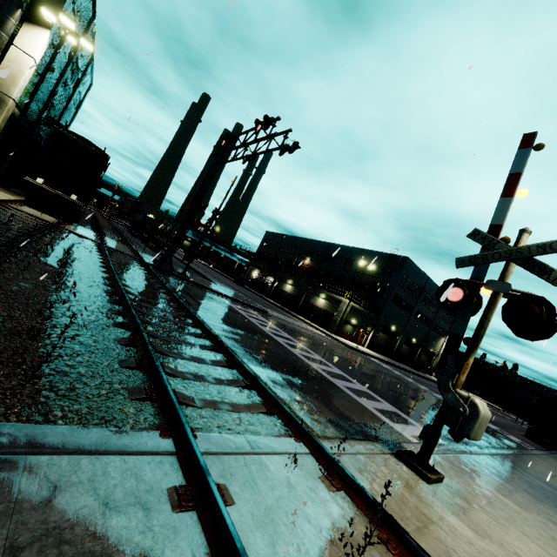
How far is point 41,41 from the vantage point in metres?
15.2

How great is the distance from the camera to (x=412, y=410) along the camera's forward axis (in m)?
12.6

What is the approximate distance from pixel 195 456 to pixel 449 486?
17.8 ft

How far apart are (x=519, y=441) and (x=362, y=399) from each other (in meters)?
19.7

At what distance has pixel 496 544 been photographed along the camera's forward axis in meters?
4.06

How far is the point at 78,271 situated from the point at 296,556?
8783 mm

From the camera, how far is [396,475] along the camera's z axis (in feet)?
15.4

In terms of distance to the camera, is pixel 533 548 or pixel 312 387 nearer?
pixel 533 548

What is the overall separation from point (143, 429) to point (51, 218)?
57.3 ft

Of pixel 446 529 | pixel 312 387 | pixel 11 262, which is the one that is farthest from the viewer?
pixel 312 387

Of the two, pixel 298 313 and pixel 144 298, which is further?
pixel 298 313

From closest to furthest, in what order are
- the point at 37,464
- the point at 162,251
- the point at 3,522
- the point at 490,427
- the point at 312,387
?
the point at 3,522, the point at 37,464, the point at 312,387, the point at 490,427, the point at 162,251

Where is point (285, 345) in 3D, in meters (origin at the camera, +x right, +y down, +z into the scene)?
(0.36, 3.22, 13.48)

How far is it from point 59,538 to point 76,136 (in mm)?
21212

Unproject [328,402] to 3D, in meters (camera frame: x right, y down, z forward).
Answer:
(1.40, 3.47, 7.80)

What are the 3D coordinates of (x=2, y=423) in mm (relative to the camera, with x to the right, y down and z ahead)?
(-2182, 1144, 2199)

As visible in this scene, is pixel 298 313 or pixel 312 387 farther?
pixel 298 313

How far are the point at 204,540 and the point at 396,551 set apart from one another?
211 centimetres

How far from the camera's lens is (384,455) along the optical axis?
17.3 ft

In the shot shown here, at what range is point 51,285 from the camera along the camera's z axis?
6.38m

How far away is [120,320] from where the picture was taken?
5.79m

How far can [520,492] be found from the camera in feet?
23.7

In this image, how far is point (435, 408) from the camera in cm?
1667
